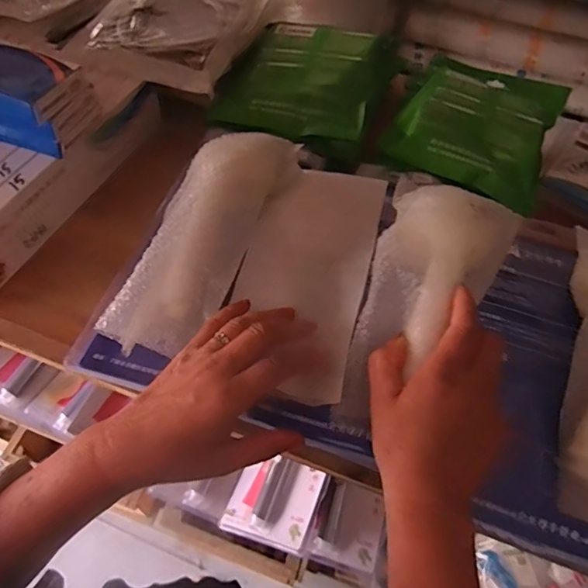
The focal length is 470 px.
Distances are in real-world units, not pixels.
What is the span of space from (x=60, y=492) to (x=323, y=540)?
1.856ft

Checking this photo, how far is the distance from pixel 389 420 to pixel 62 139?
398mm

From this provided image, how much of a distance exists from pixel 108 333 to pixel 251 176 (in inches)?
7.51

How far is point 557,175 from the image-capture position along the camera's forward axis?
0.58 metres

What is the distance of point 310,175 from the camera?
1.629 feet

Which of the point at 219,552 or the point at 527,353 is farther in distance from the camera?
the point at 219,552

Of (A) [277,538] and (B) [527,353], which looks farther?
(A) [277,538]

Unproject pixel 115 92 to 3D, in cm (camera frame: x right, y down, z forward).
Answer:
(-20.5, -23.1, 53.7)

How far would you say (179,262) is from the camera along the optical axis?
380 mm

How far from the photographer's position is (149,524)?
3.969ft

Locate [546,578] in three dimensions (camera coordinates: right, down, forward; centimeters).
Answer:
(33.1, 37.3, 61.3)

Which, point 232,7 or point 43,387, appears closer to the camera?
point 232,7

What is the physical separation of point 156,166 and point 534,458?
54.1 centimetres

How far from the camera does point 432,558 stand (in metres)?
0.27

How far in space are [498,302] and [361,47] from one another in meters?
0.39

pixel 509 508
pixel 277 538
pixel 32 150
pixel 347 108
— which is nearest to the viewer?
pixel 509 508

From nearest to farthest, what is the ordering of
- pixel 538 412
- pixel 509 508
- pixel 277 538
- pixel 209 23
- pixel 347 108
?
1. pixel 509 508
2. pixel 538 412
3. pixel 347 108
4. pixel 209 23
5. pixel 277 538

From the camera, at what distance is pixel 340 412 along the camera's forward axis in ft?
1.17

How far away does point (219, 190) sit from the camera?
414 millimetres

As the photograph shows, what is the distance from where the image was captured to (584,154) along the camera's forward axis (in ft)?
2.02

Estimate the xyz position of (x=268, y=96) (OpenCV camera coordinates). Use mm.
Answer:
(-31, -236, 559)

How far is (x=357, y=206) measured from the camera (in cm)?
46.7

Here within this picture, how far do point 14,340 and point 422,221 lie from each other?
0.38 m
